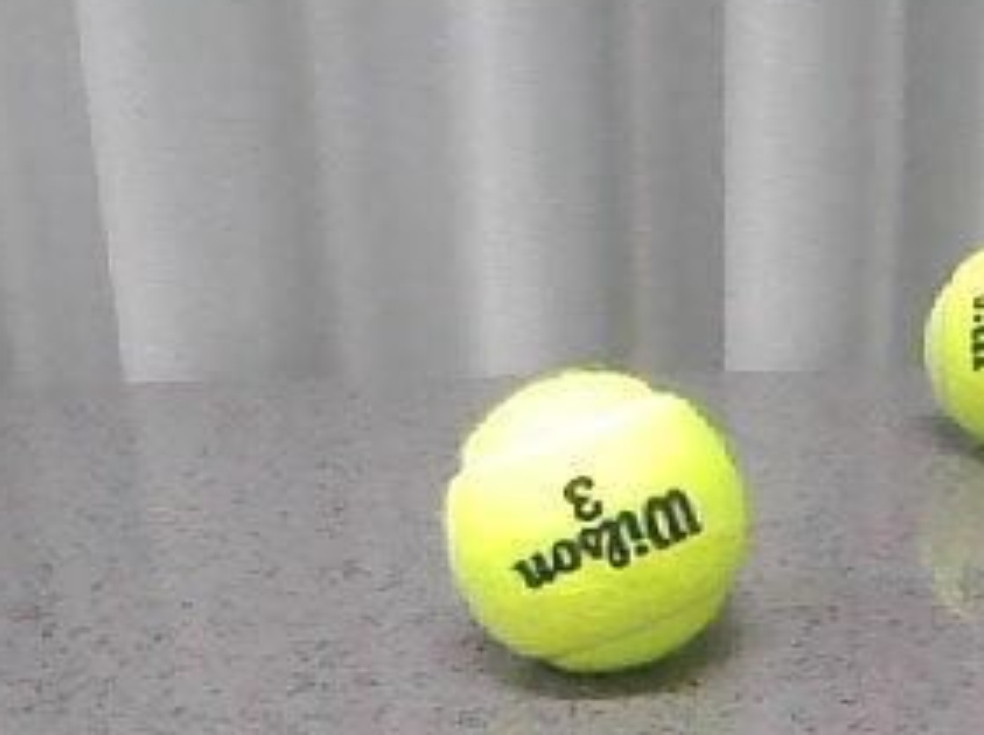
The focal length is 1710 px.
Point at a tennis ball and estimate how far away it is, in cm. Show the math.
Position in the image: (593, 502)
Edges: (446, 521), (747, 521)
Span in pixels = 747 - 446 = 301 px
Actual span ≈ 6.7 cm
Distance from the camera = focal length * actual span / span in pixels = 1710 * 6.7 / 301 = 38.1 cm
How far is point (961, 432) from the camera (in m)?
0.580
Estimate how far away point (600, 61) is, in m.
0.646
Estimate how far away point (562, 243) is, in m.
0.657
